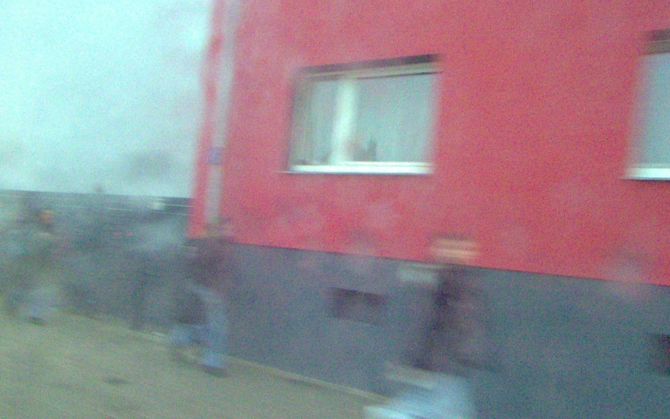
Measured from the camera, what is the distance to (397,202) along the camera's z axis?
18.9 feet

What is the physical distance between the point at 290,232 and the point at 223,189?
1.15 meters

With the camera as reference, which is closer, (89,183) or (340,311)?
(340,311)

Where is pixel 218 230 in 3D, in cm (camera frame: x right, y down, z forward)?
(-128, 23, 585)

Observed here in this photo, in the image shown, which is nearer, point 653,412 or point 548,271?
point 653,412

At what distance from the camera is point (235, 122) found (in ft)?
22.6

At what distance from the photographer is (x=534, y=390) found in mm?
4915

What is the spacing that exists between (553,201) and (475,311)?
5.70 feet

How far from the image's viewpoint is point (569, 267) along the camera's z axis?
4.92m

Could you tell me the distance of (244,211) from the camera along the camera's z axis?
21.9 feet

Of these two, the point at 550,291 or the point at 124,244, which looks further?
the point at 124,244

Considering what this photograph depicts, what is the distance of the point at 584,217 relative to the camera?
4.93 m

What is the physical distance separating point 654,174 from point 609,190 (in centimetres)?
43

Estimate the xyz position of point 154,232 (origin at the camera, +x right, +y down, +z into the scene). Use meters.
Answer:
(-2.56, 0.30, 7.52)

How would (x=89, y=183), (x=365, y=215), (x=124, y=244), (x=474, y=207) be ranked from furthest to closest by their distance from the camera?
(x=89, y=183)
(x=124, y=244)
(x=365, y=215)
(x=474, y=207)

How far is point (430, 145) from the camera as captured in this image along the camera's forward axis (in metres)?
6.25

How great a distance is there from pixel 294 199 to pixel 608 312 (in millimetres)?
3404

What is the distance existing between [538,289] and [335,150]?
2944 millimetres

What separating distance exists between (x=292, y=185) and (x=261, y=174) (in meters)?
0.47

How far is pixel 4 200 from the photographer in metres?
9.70

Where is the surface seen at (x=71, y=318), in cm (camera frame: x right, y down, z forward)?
(-396, 157, 778)

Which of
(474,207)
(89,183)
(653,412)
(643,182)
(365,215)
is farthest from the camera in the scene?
(89,183)

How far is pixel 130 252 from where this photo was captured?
25.5ft
